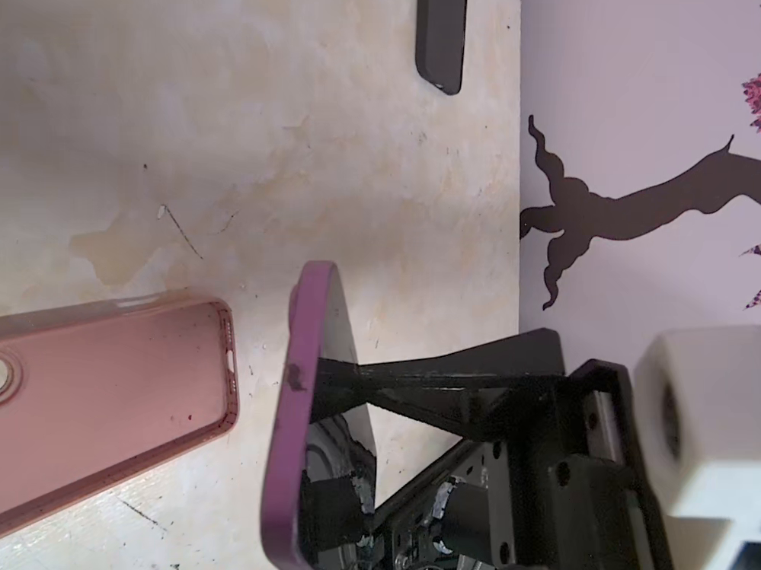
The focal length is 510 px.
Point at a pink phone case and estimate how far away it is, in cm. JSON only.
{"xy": [117, 393], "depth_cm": 24.6}
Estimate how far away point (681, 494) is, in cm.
10.6
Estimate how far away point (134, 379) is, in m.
0.253
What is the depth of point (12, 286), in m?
0.209
